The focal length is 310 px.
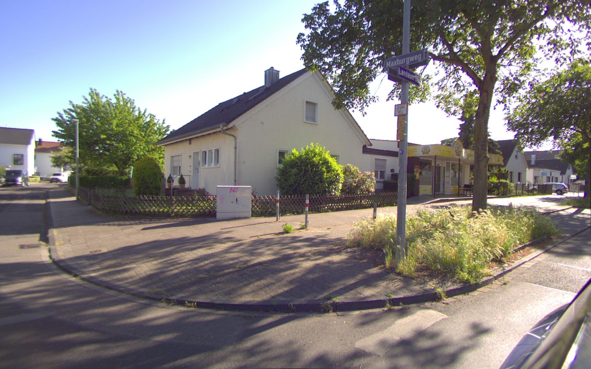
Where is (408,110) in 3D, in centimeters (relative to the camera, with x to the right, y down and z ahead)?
(195, -113, 509)

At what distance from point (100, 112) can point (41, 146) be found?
6640 centimetres

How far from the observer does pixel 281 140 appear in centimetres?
1462

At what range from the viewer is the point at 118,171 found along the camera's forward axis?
25.3m

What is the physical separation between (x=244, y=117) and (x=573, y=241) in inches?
458

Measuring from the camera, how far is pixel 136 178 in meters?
12.5

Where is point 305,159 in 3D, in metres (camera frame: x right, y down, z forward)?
(0.58, -0.87, 13.00)

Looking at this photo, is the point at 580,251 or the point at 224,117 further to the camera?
the point at 224,117

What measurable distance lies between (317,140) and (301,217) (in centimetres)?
679

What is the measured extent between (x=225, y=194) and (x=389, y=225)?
17.8 feet

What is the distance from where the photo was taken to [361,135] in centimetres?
1838

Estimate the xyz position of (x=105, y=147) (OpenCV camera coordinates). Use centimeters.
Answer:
(-1394, -239, 2288)

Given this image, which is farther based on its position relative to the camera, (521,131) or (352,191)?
(521,131)

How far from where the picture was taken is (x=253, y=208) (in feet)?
35.0

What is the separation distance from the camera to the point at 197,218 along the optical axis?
9790mm

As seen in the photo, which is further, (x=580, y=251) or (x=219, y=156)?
(x=219, y=156)

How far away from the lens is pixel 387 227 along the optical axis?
667cm

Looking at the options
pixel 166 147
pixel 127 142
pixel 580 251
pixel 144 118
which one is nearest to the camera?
pixel 580 251

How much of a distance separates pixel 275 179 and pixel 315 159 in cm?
252

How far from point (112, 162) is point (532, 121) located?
31732 mm

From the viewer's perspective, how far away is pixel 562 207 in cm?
1746

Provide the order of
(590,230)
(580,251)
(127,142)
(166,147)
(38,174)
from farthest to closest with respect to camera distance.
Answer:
1. (38,174)
2. (127,142)
3. (166,147)
4. (590,230)
5. (580,251)

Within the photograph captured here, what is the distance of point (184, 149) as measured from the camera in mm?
18475
